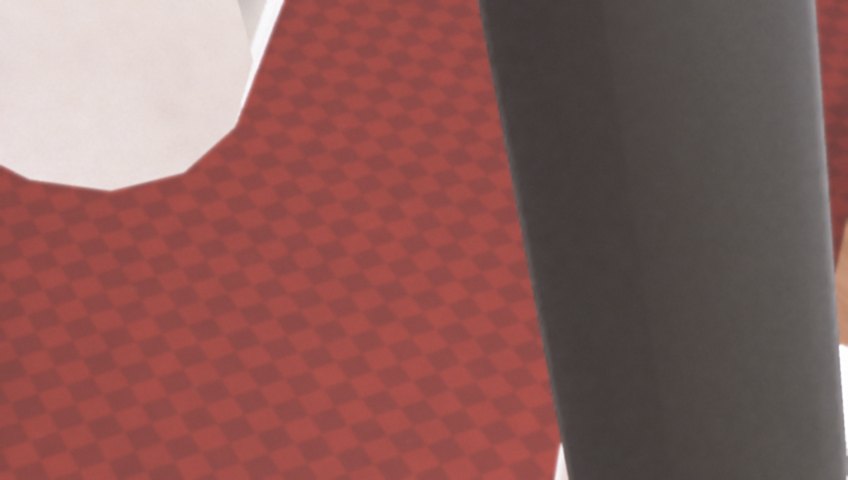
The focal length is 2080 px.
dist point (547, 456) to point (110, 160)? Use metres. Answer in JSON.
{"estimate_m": 1.62}

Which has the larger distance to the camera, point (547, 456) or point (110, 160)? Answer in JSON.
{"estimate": "point (547, 456)"}

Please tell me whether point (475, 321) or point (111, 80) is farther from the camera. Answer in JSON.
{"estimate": "point (475, 321)"}

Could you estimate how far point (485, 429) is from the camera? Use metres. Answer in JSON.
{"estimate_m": 2.08}

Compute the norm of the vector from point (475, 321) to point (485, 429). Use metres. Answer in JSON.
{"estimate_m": 0.16}

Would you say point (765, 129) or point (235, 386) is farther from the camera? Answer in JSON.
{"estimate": "point (235, 386)"}

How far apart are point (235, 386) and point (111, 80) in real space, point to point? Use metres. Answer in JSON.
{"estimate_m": 1.68}

